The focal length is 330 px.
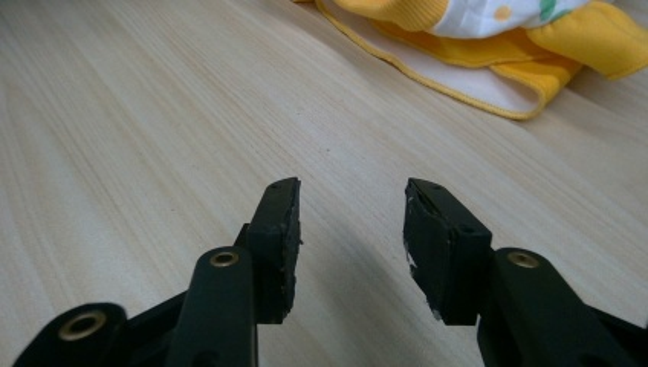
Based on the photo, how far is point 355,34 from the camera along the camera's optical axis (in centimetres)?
18.4

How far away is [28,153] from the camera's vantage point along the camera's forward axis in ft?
0.51

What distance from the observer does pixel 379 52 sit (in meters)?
0.17

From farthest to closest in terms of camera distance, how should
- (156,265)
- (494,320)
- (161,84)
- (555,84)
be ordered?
(161,84) → (555,84) → (156,265) → (494,320)

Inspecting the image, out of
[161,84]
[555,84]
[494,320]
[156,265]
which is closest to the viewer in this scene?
[494,320]

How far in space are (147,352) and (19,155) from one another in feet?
0.50

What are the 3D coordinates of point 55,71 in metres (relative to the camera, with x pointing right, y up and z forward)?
(-0.148, 0.062, 0.183)

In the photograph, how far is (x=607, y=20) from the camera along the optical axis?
0.449ft

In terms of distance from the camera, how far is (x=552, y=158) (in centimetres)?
14.7

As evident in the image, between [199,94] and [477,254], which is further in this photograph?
[199,94]

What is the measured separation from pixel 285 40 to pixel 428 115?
3.59 inches

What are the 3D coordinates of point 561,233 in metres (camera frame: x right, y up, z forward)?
(0.094, -0.020, 0.131)

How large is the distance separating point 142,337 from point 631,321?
0.15 meters

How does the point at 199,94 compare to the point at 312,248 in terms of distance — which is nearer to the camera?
the point at 312,248

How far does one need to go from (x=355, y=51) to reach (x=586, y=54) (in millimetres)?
105

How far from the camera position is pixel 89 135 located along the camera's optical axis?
161mm

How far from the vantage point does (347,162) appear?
14.9 centimetres

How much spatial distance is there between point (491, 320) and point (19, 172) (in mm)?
196

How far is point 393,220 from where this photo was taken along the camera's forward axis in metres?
0.14

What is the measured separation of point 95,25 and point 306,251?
19.3 centimetres

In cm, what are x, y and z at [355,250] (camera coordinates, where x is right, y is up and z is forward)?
(1.2, -2.6, 13.0)

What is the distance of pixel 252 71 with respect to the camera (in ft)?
0.58

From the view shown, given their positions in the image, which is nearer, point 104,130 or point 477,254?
point 477,254
